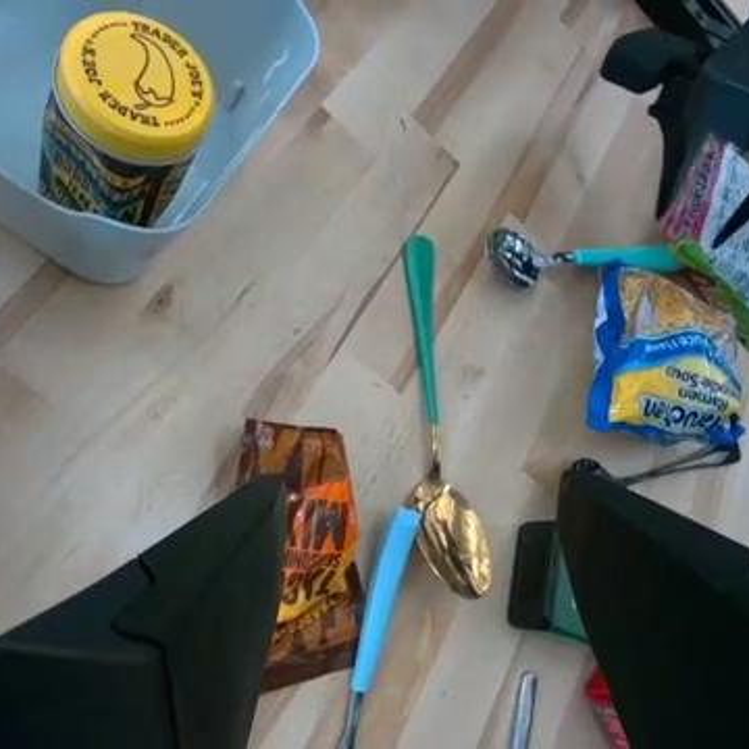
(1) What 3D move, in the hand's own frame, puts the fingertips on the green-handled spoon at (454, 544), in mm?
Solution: Move the gripper 33 mm to the right, 135 mm down and 191 mm forward.
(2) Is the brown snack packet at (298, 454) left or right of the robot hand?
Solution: That's left.
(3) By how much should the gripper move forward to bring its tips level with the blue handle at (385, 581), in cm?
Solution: 17.6 cm ahead.
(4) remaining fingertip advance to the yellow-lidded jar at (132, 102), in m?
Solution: About 0.129 m, forward only.
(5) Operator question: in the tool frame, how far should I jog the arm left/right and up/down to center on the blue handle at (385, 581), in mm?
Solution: Aligning the claw with the blue handle at (385, 581) in the tool frame takes 1 mm to the left and 147 mm down.
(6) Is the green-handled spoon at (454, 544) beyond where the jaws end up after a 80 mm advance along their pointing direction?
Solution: yes
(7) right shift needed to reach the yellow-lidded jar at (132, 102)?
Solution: no
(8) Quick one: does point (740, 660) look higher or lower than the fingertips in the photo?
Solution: In the photo, point (740, 660) appears lower than the fingertips.
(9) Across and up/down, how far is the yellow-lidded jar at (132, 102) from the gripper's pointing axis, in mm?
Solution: The alignment correction needed for the yellow-lidded jar at (132, 102) in the end effector's frame is 83 mm to the left and 65 mm up.
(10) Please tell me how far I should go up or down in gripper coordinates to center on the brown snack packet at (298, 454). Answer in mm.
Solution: The up/down move of the end effector in its own frame that lines it up with the brown snack packet at (298, 454) is 74 mm down.
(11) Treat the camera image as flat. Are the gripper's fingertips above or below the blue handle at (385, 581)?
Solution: The gripper's fingertips appear above the blue handle at (385, 581) in the camera image.
